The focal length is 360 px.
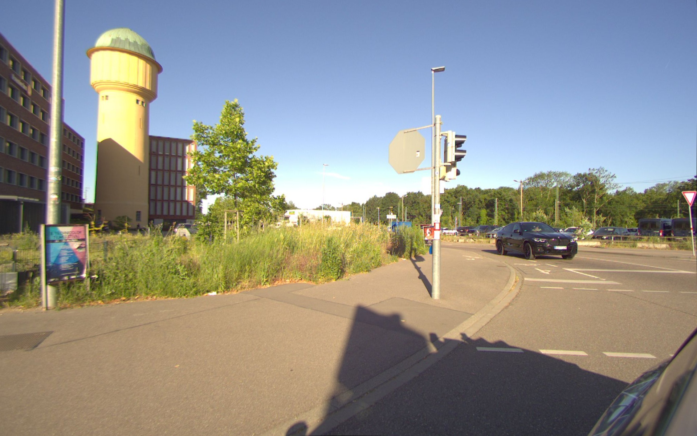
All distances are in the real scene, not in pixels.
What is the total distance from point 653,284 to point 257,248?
30.6 ft

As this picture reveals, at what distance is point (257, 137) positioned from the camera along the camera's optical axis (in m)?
15.5

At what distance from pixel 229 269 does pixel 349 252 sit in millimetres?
3584

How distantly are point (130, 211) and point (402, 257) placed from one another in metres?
69.1

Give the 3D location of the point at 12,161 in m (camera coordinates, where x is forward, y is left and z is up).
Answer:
(40.55, 37.29, 5.70)

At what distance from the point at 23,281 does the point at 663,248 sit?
98.1 ft

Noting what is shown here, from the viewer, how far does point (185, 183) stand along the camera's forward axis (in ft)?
48.9

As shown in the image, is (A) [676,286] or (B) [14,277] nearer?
(B) [14,277]

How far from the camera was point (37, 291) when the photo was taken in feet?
18.8

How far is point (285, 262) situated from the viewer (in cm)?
841

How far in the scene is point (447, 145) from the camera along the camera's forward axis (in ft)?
22.9

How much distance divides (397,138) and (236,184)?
8815mm

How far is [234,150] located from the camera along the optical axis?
14.5m

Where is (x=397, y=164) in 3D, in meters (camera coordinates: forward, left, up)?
(7.66, -1.14, 1.01)

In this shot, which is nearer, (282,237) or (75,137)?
(282,237)

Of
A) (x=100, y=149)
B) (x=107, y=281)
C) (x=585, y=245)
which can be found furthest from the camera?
(x=100, y=149)

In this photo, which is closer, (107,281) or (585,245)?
(107,281)

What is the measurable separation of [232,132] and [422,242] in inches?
358

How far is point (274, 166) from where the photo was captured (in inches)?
616

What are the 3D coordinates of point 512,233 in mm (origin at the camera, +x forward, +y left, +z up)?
(17971, -8418, -931)

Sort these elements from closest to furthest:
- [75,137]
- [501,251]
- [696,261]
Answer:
[696,261] < [501,251] < [75,137]

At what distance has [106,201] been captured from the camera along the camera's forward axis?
65.9m

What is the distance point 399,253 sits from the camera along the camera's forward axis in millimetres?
13049
